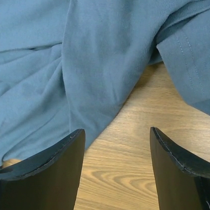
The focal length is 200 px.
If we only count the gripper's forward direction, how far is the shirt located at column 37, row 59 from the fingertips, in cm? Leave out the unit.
11.7
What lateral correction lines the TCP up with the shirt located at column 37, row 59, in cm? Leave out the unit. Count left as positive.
+9.8
